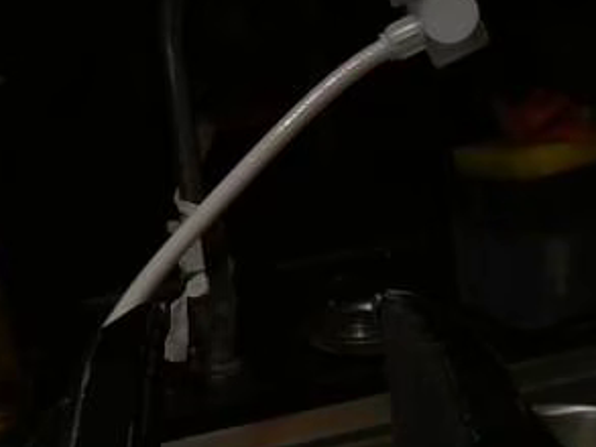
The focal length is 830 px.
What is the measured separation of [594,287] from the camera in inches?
22.62

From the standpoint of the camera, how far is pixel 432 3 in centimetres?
41.4

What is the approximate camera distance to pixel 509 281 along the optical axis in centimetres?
57.3

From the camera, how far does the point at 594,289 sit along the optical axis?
0.57 m

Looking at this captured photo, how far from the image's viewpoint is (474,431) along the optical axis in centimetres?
7.9

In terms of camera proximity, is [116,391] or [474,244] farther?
[474,244]

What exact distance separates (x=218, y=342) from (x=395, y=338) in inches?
17.02

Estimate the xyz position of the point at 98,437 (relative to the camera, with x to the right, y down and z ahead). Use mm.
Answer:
(-18, 20, 75)

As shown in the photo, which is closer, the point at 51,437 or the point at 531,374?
the point at 51,437

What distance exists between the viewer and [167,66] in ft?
1.60

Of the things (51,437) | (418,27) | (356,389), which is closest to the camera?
(51,437)

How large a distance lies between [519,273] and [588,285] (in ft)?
0.15

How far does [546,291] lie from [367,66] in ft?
0.77

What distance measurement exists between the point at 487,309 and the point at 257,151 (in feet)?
0.81

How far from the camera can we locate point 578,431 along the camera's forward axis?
511 mm

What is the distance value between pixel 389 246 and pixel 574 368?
14.9 cm

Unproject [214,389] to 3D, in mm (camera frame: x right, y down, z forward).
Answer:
(-54, 107, 531)

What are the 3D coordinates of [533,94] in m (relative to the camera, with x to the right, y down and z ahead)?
(0.152, -0.085, 0.551)

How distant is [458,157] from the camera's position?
581 millimetres

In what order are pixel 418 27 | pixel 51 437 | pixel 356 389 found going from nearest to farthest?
pixel 51 437 < pixel 418 27 < pixel 356 389

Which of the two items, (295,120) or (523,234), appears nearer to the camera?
(295,120)

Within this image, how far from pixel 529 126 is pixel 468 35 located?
15.0cm

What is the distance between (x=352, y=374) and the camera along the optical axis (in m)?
0.54
